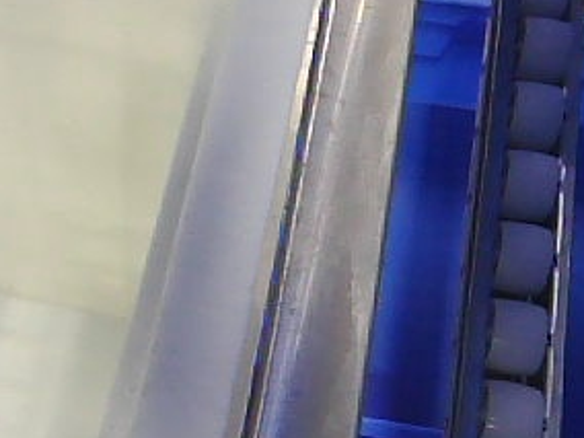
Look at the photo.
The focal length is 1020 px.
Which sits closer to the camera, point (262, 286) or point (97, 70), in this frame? Point (262, 286).
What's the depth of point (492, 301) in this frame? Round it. 44 centimeters.
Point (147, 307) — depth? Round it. 17 centimeters.
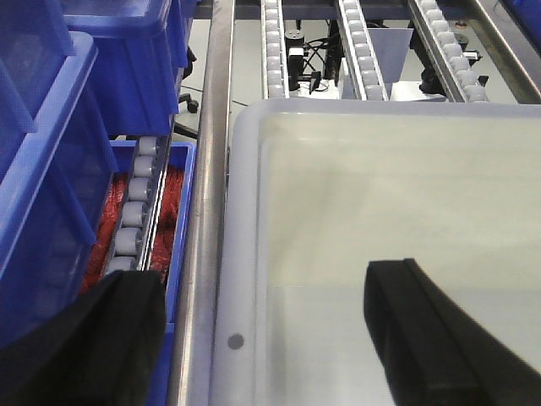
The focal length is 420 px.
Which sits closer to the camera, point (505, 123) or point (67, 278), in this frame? Point (505, 123).
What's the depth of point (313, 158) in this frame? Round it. 29 centimeters.
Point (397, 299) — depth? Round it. 9 centimeters.
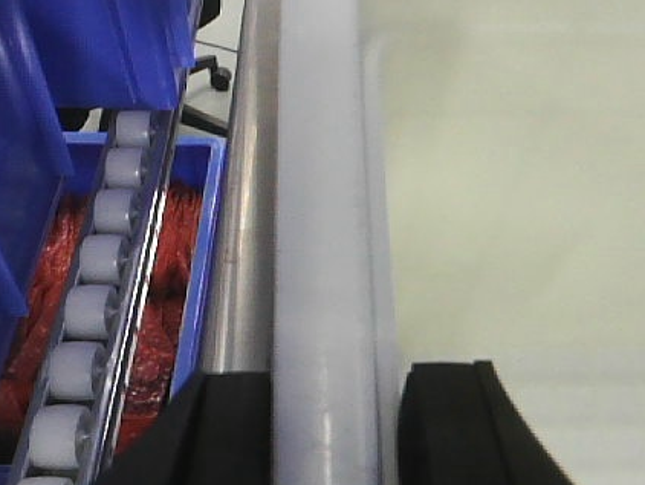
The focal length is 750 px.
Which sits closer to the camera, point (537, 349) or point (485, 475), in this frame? Point (485, 475).
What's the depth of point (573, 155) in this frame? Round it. 21 centimeters.
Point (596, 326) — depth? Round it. 31 centimeters.
